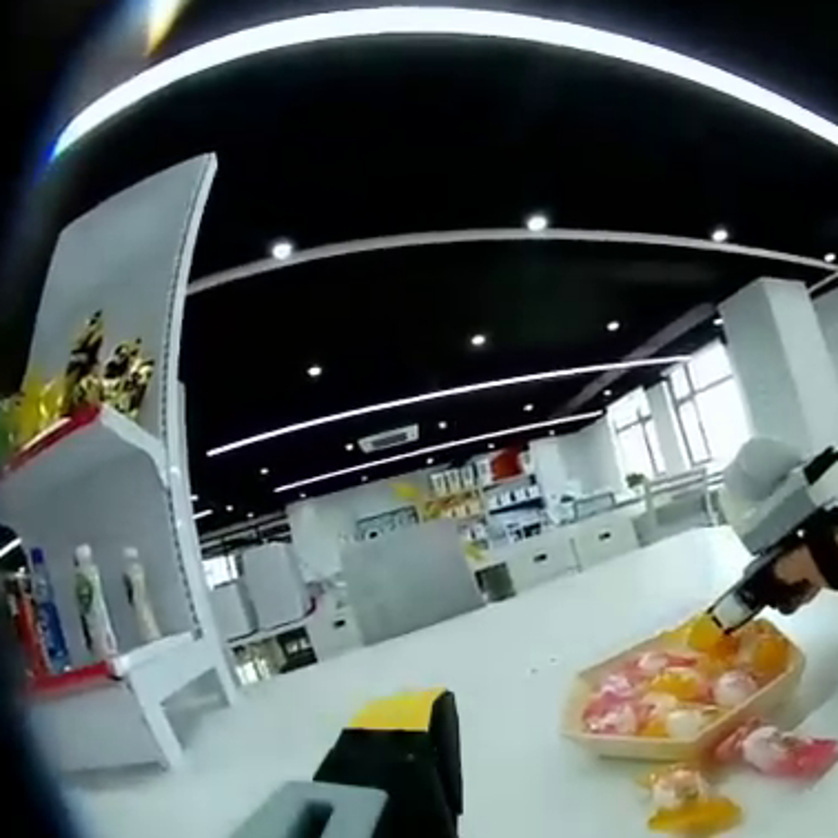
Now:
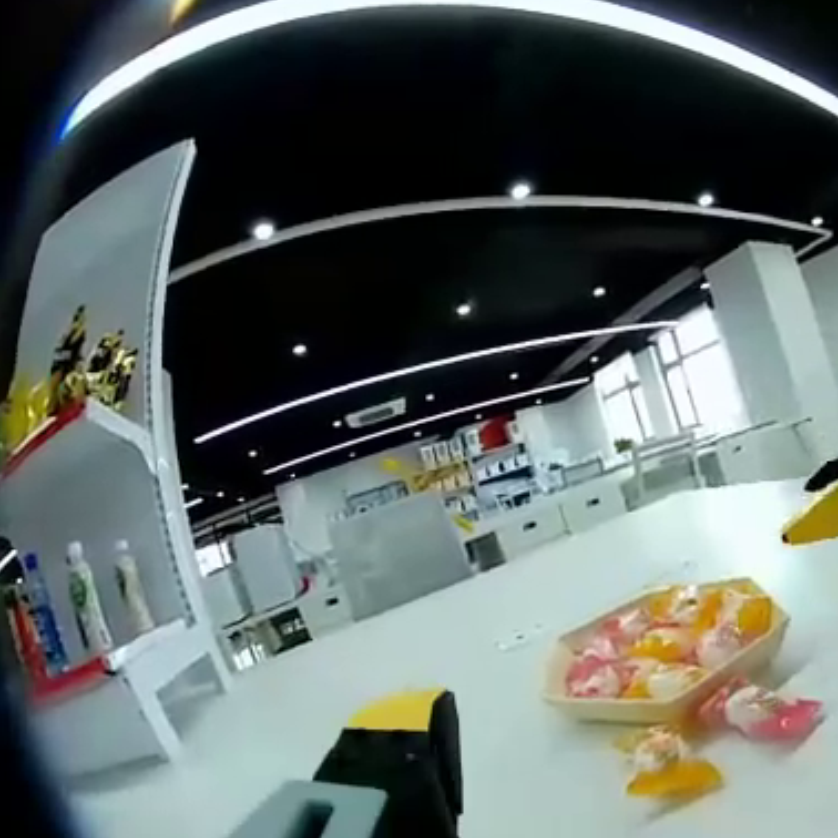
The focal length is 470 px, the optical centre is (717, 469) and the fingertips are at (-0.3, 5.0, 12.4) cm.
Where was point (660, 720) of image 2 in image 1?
[679, 758]
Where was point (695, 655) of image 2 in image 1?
[712, 694]
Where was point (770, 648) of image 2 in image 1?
[787, 688]
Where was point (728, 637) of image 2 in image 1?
[745, 677]
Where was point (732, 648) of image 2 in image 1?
[749, 689]
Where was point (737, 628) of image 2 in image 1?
[753, 668]
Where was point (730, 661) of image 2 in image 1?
[748, 702]
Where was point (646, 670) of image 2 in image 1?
[663, 708]
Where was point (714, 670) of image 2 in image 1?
[733, 711]
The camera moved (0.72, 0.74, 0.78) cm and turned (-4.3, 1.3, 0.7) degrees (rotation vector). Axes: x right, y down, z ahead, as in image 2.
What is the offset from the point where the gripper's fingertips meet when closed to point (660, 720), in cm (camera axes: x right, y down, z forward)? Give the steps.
In image 1: (679, 758)
Lens distortion: too large to triangulate
Depth by eye ≈ 27.3 cm
Right of the camera ≈ -3.7 cm
Down from the camera ≈ 16.3 cm
Offset = (right, down, depth) - fingertips = (-3.7, 16.3, 27.3) - (-0.3, 5.0, 12.4) = (-3.4, 11.3, 14.9) cm
If I closed now, would that point be between the fingertips? no
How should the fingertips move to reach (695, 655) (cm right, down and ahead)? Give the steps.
In image 1: (712, 694)
Lens distortion: too large to triangulate
Depth by eye ≈ 34.1 cm
Right of the camera ≈ -1.8 cm
Down from the camera ≈ 14.2 cm
Offset = (right, down, depth) - fingertips = (-1.8, 14.2, 34.1) - (-0.3, 5.0, 12.4) = (-1.5, 9.2, 21.7) cm
If I closed now, would that point be between the fingertips? no
